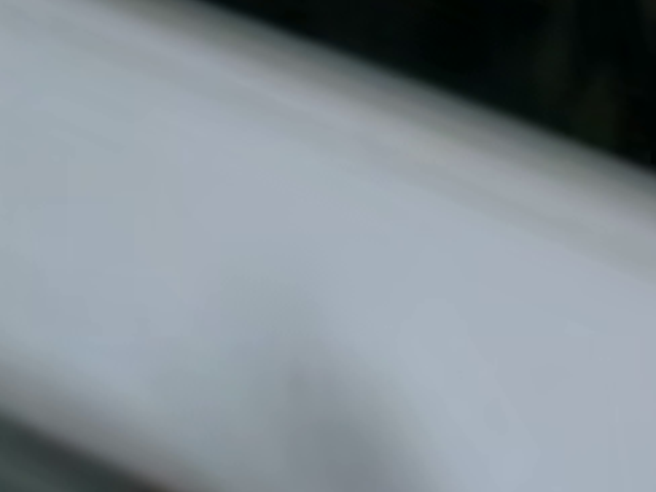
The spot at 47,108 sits 575 millimetres from the camera.
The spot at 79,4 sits 536 millimetres from the camera.
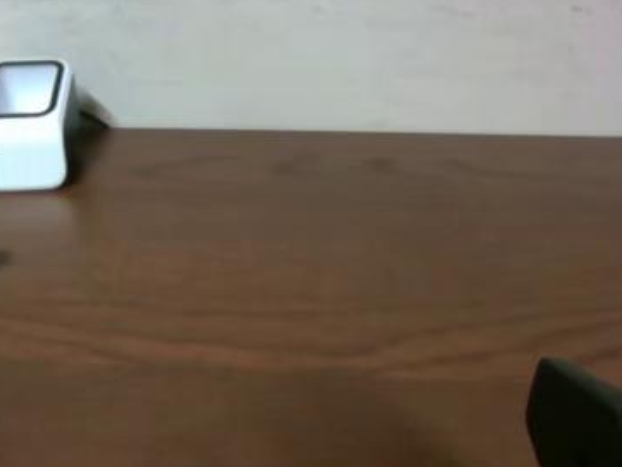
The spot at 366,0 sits 534 millimetres from the camera.
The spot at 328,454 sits 277 millimetres from the camera.
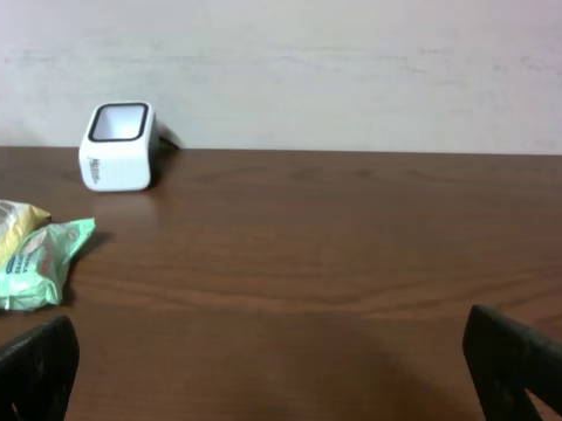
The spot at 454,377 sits 270 millimetres from the camera.
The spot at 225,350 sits 285 millimetres from the camera.
